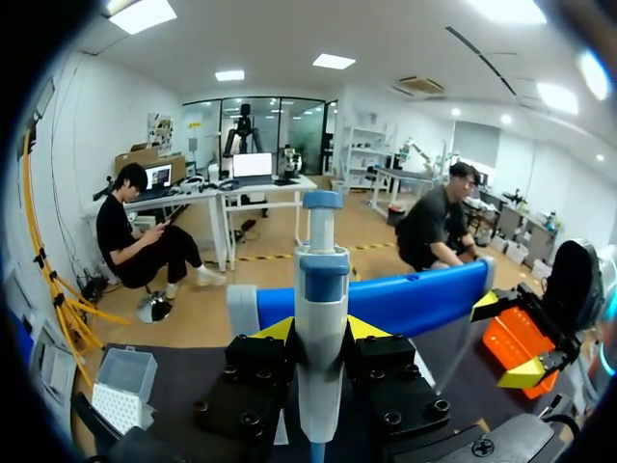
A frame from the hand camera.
Q: If I drew a straight line from the blue bar near (405, 299) to the spot at (189, 322), how long would it be?
A: roughly 150.6 centimetres
Q: Could you estimate how far the blue bar near (405, 299) is from the camera?
A: About 16.2 centimetres.
Q: How far away does the spot at (404, 193) sit from the point where this was shot?
A: That's 461.2 centimetres.
Q: the camera and the spot at (235, 287) less than 20 centimetres apart?
A: yes
Q: How far is the spot at (248, 309) from where the picture was taken?
A: 12.8 centimetres or so.
